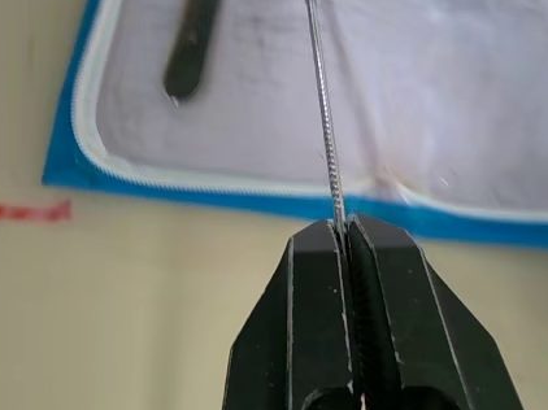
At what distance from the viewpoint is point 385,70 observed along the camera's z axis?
160mm

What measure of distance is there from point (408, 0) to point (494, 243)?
0.085 meters

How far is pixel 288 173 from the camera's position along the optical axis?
14.8cm

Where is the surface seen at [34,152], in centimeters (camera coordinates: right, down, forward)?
(-6.9, -1.5, 14.7)

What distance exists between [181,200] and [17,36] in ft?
0.232

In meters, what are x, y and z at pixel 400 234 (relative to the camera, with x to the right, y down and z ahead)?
(0.020, 0.005, 0.081)

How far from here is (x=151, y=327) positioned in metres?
0.142

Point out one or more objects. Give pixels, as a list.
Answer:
- thin silver probe (323, 101)

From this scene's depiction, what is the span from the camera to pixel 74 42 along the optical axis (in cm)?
15.6

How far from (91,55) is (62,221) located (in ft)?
0.168

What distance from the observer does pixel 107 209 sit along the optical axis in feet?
0.482

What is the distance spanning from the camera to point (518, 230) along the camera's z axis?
0.152m

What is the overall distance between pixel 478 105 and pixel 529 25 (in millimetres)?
39

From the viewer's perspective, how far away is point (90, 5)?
0.521ft

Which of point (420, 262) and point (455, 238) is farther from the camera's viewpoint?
point (455, 238)

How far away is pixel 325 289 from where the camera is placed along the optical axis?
0.228 feet

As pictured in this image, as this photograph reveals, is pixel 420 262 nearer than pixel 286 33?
Yes

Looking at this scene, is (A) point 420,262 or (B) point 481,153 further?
(B) point 481,153
